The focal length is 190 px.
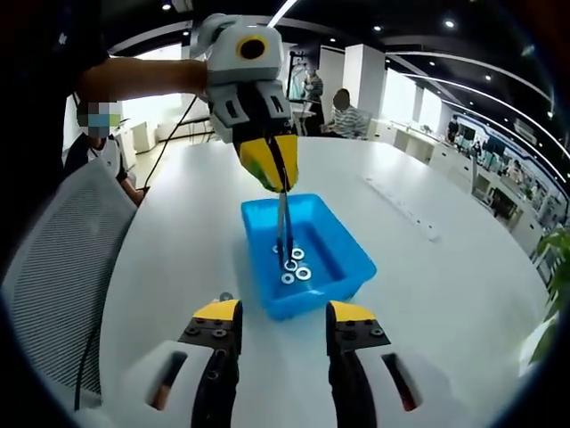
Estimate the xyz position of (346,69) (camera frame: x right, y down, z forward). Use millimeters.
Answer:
(1404, -3437, 3188)

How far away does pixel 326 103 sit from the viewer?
137.46 inches

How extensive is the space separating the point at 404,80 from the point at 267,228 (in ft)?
18.516

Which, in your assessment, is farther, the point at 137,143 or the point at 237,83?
the point at 137,143

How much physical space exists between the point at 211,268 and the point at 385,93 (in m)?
5.095

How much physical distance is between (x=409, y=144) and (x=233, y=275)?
347.1 cm

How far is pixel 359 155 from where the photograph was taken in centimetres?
68.8

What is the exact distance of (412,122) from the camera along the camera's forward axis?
3.887m

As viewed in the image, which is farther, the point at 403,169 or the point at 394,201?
the point at 403,169

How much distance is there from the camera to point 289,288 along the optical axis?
0.217 m

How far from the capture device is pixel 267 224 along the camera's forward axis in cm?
29.5

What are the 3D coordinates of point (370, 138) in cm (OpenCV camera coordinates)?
(166.6, -156.8, 320.2)

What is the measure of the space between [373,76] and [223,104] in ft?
15.198

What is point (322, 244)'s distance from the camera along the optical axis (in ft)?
0.902

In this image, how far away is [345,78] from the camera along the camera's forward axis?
10.967 feet

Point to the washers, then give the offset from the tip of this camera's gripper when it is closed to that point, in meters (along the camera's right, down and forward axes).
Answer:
[304, 275], offset (0.019, 0.011, 0.107)

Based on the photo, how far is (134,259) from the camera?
21.8 cm

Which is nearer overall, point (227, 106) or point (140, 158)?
point (227, 106)
